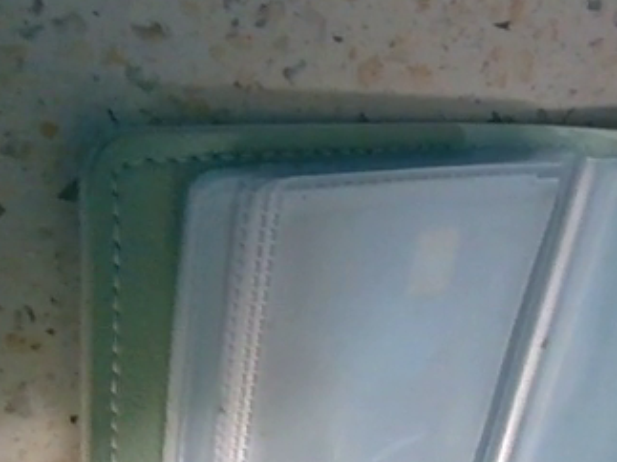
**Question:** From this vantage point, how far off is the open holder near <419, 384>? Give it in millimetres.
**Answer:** 121 millimetres

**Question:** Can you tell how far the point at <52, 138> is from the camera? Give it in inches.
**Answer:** 3.4 inches

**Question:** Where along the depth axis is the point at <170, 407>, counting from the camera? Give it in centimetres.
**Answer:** 9.9 centimetres

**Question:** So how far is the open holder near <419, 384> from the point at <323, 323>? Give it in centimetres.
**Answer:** 2.6 centimetres

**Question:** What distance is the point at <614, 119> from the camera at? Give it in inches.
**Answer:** 5.4 inches

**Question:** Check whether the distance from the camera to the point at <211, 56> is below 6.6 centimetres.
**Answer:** No

